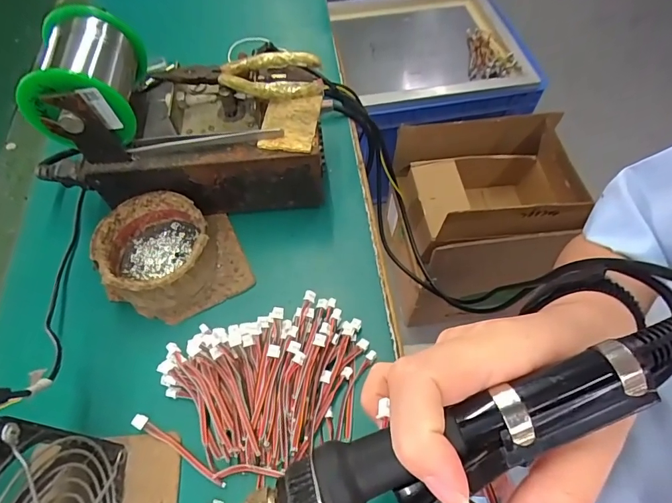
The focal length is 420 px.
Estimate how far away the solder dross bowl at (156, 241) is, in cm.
33.4
